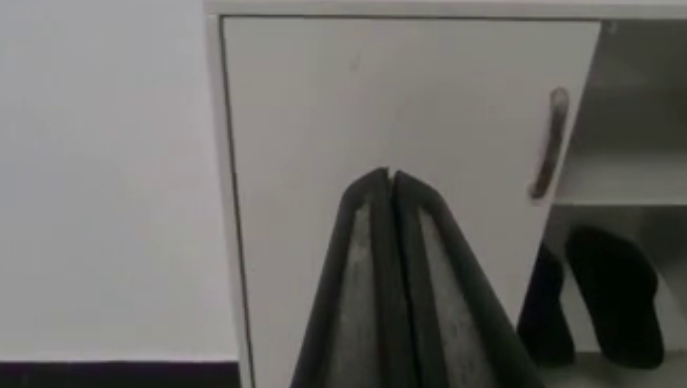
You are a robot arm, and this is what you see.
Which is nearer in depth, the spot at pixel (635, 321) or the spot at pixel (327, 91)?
The spot at pixel (327, 91)
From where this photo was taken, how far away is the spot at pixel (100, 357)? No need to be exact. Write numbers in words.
Ninety-seven centimetres
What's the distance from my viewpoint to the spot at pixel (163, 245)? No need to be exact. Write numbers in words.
Eighty-five centimetres
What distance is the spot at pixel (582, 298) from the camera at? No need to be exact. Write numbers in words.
Seventy-eight centimetres
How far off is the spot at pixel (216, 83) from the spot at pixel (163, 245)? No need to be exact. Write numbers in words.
Forty-eight centimetres
